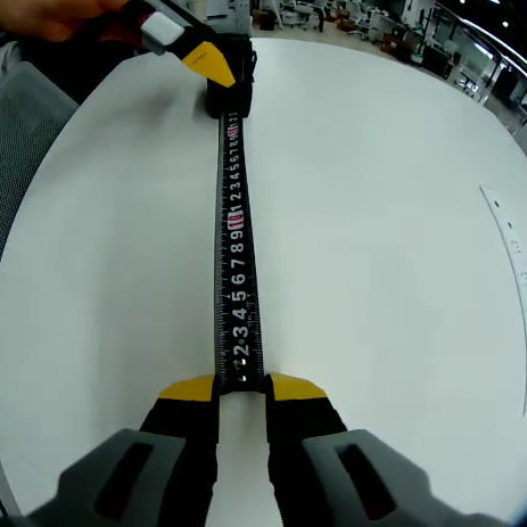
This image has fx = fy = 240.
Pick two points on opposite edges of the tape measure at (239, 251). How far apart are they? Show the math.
True span ≈ 2.2 cm
Opposite edges: (215, 253), (253, 251)
Span in the image = √((253 − 215)² + (253 − 251)²) = 38 px
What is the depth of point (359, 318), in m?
0.141
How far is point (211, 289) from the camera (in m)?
0.150
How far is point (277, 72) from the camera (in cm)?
27.1
